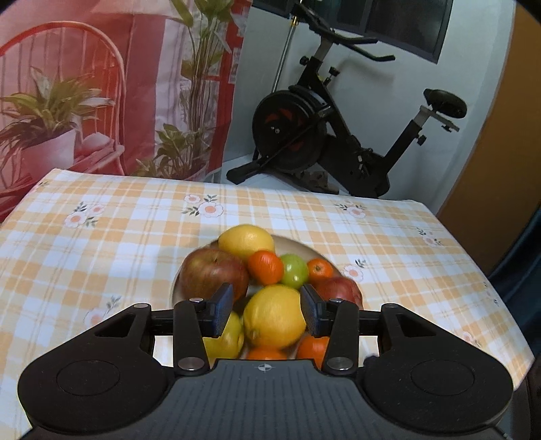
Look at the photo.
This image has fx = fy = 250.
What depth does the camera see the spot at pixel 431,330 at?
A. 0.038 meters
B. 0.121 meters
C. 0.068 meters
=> C.
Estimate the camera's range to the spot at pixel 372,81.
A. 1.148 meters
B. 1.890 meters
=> A.
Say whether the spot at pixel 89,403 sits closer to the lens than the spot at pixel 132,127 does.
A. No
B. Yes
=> B.
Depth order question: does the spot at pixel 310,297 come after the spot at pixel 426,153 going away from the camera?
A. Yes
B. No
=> B.
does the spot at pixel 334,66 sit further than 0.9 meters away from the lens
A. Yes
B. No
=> A.
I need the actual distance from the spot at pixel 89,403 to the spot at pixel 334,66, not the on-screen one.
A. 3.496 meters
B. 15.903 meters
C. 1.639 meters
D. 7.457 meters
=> C.
